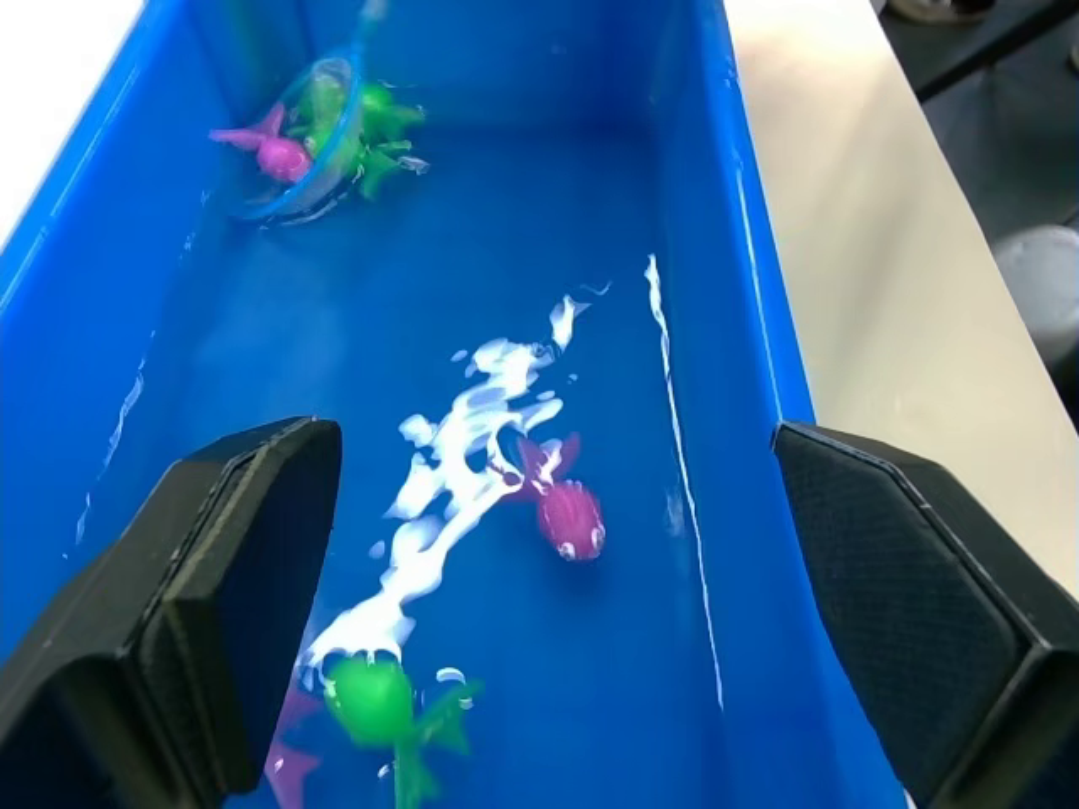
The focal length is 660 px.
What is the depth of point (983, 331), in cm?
26.0
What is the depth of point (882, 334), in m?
0.256
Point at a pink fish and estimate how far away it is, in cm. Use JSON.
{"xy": [567, 509], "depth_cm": 17.3}
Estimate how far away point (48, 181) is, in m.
0.162
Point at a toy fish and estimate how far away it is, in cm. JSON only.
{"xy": [368, 695], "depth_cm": 14.4}
